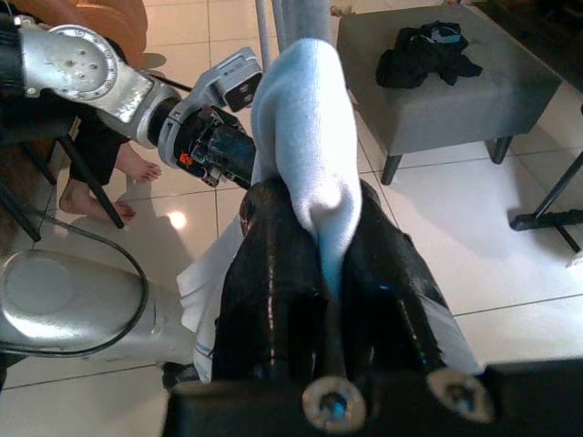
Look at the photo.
the surface at (219, 116) z distance from camera	12.3 inches
depth of the surface at (9, 275)	11.9 inches
the surface at (109, 90) distance to camera	12.1 inches
the surface at (22, 295) ↔ the surface at (9, 275) distance	0.8 inches
camera-nearest of the surface at (32, 47) and the surface at (139, 183)	the surface at (32, 47)
the surface at (22, 295) observed depth	11.9 inches
distance from the surface at (132, 289) to the surface at (139, 183)	35.6 inches
measured depth of the surface at (132, 289)	14.6 inches
